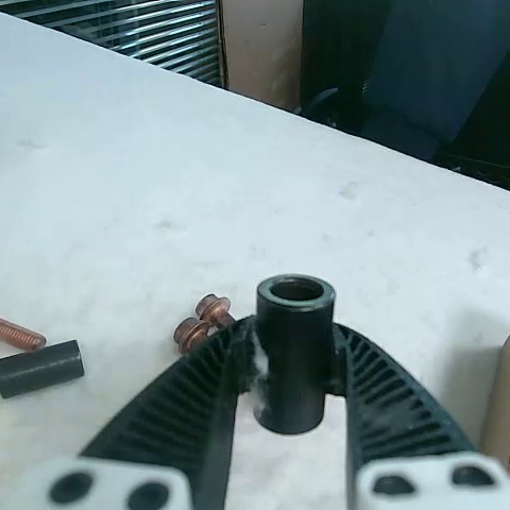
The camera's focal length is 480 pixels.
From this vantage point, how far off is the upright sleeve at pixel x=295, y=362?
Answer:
approx. 12.2 cm
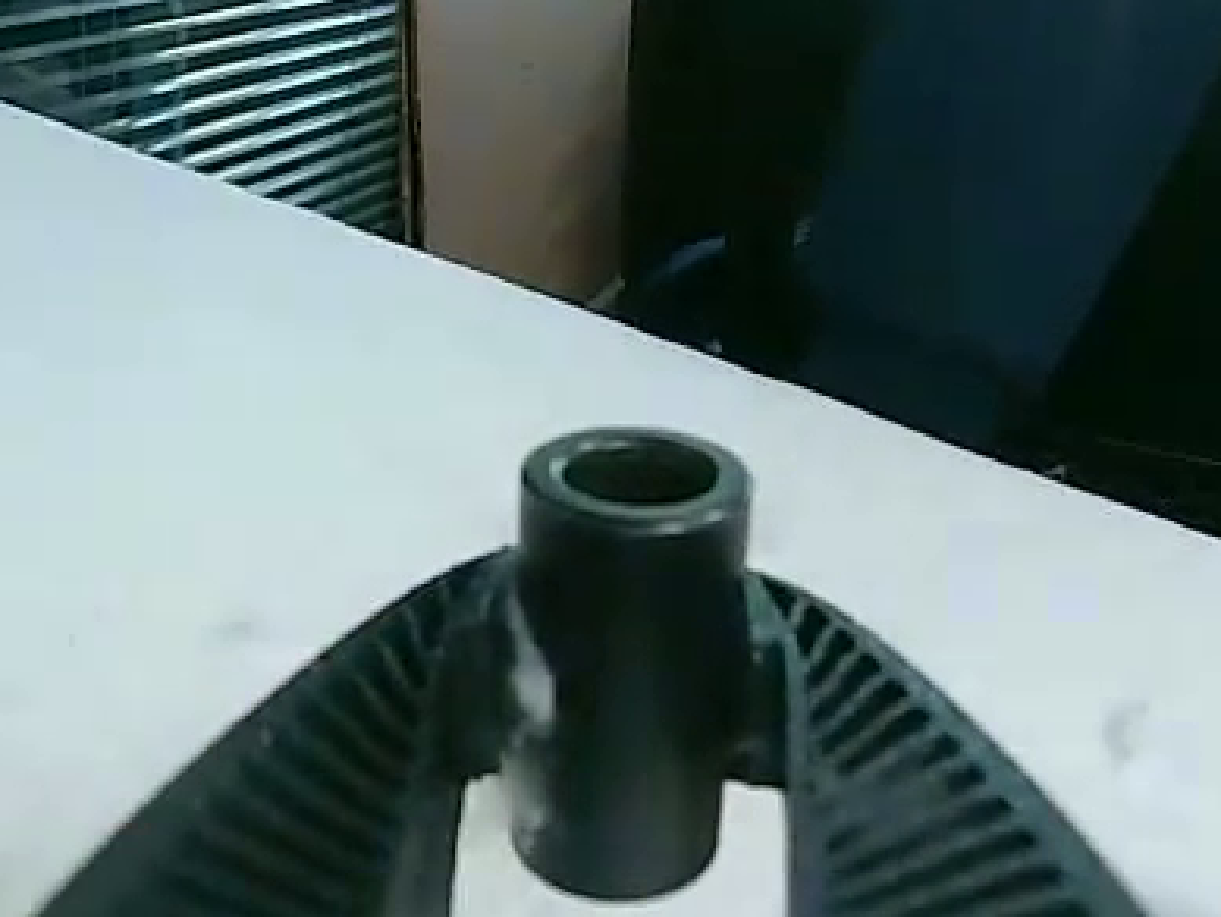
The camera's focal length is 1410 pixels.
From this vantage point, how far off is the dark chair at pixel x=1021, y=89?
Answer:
approx. 57.9 cm
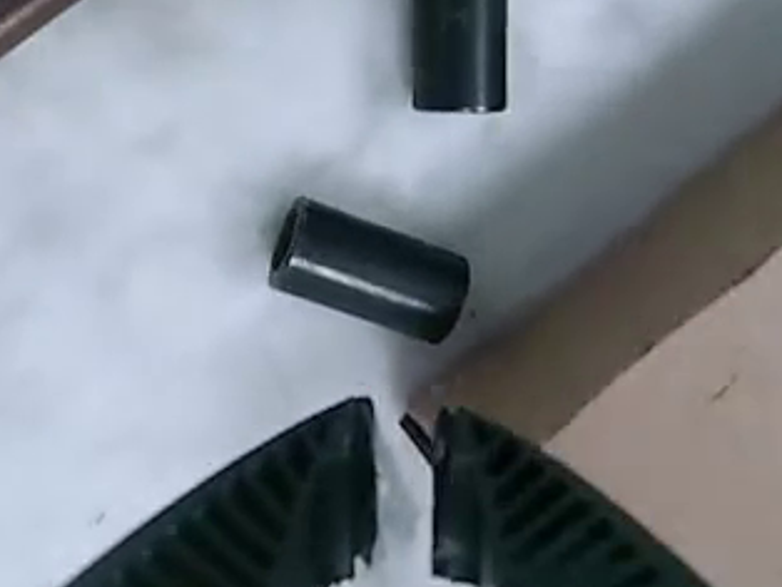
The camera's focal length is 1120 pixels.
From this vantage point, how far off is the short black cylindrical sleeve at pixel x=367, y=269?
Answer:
approx. 20.1 cm
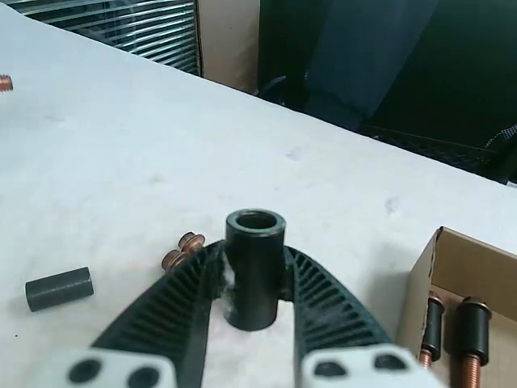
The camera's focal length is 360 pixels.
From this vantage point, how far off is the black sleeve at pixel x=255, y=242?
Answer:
approx. 12.0 cm
